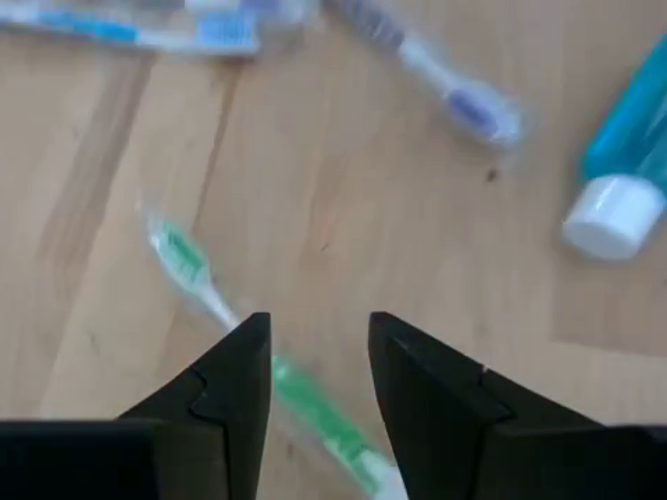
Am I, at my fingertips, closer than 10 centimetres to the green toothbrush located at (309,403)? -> Yep.
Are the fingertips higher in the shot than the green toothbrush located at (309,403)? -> Yep.
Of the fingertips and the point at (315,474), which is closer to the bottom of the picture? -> The point at (315,474).
